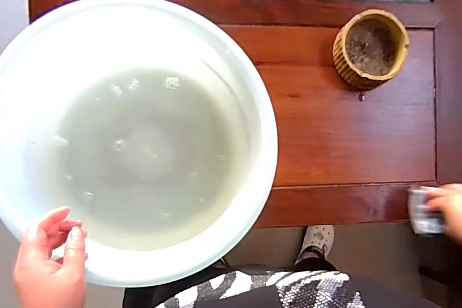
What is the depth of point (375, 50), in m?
0.630
